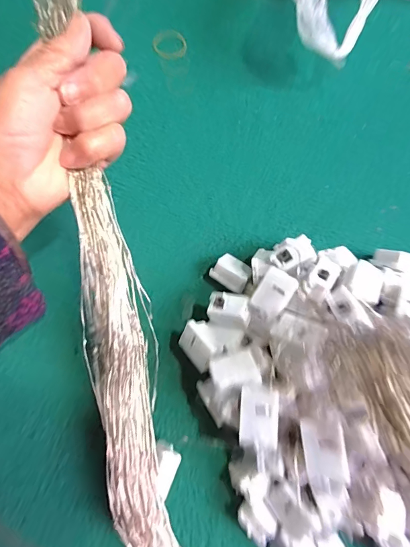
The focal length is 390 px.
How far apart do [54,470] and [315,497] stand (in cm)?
16.0

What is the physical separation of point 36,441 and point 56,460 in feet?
0.06

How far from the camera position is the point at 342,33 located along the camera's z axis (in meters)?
0.31

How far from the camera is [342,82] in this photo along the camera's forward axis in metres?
0.34

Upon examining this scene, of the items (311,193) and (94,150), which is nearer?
(94,150)

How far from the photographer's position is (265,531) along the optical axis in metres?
0.22

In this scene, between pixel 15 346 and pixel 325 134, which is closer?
pixel 15 346

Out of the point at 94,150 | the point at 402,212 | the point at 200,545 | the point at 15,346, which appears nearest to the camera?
the point at 94,150

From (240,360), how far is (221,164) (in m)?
0.17

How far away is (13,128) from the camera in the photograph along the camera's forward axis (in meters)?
0.19

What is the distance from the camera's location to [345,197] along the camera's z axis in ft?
1.02

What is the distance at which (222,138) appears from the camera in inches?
12.82

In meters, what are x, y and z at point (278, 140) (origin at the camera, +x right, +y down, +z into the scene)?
(0.062, -0.113, 0.326)

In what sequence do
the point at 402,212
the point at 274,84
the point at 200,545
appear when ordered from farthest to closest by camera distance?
1. the point at 274,84
2. the point at 402,212
3. the point at 200,545

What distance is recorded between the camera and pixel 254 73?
345 millimetres

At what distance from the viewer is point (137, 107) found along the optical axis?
328 mm

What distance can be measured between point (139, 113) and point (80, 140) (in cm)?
13.0

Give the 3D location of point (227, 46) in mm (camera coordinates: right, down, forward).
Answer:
(21, -214, 354)

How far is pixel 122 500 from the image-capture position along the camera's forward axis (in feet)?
0.72

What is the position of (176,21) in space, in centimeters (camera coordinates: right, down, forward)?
(-2.8, -24.8, 36.6)

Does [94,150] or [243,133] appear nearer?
[94,150]

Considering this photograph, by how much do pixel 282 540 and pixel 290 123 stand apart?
11.64 inches
